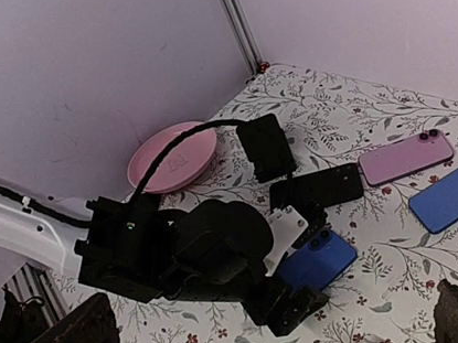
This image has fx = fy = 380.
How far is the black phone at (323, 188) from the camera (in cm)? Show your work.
Actual size ~ 14.6 cm
Edges: (270, 202), (360, 179)
Apparent size = sqrt((360 - 270)**2 + (202 - 179)**2) = 93 px
Depth = focal length * actual size / apparent size = 380 * 14.6 / 93 = 59.7 cm
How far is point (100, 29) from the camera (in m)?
0.672
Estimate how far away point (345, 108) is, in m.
0.711
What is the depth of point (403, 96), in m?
0.682
